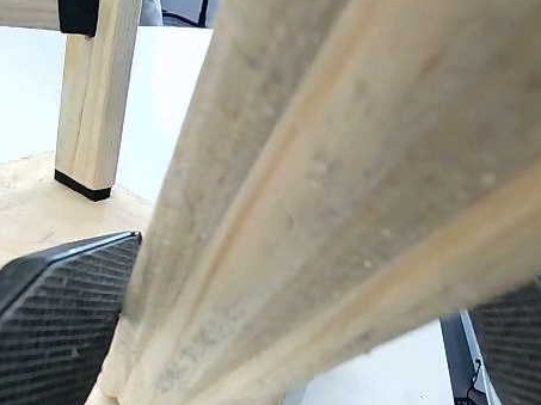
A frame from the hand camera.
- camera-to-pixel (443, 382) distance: 22.3 cm.
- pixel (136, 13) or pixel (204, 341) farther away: Pixel (136, 13).
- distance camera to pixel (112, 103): 25.2 cm.
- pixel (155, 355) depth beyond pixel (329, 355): 3.2 cm.
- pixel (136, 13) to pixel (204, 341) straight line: 22.2 cm.
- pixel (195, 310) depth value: 8.1 cm.
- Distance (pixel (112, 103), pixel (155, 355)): 19.8 cm.
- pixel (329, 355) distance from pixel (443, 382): 20.7 cm.
